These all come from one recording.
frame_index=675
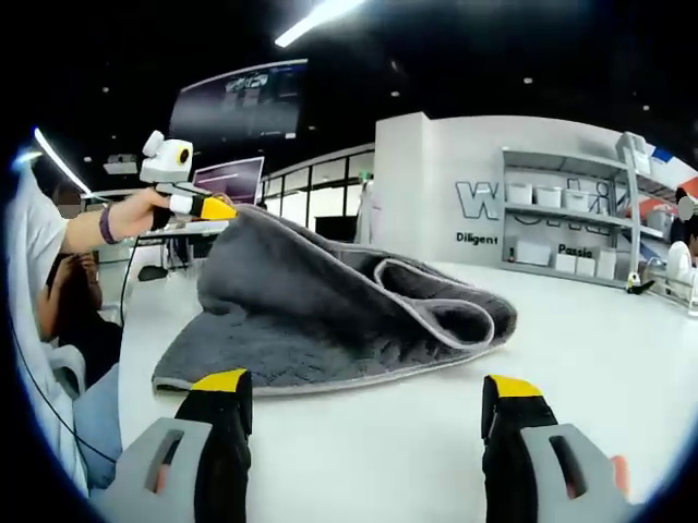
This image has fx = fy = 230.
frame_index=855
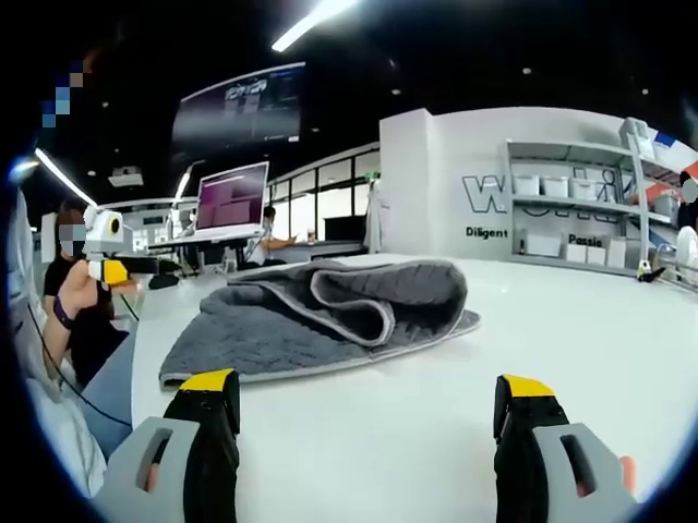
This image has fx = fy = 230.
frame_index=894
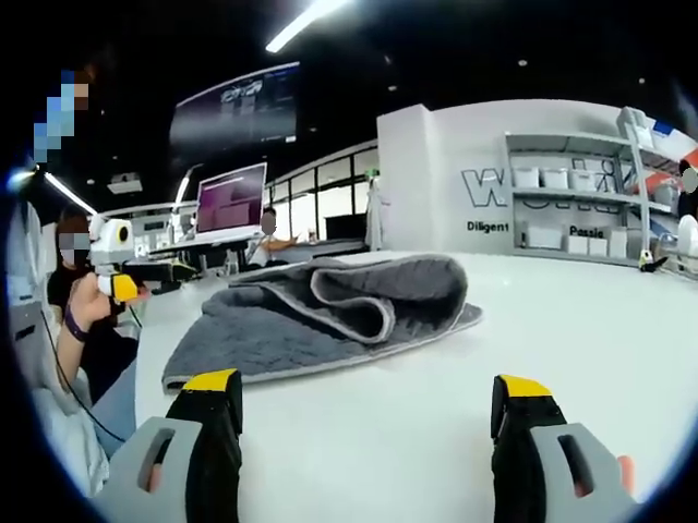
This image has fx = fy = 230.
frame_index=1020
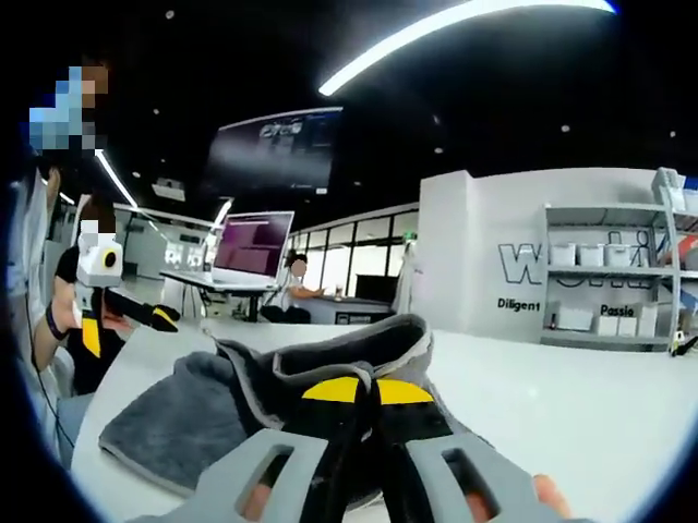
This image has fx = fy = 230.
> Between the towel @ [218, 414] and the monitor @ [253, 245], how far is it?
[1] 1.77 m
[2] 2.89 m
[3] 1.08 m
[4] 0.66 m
4
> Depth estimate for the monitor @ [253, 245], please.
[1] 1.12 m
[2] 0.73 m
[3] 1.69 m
2
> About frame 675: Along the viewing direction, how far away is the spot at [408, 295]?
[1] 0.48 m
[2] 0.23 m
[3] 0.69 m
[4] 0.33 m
2
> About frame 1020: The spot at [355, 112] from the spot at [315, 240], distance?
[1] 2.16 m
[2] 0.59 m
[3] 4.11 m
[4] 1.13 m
3
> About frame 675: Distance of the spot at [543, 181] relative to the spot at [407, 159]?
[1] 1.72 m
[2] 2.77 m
1
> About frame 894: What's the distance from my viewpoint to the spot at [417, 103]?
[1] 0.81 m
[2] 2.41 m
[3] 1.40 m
2
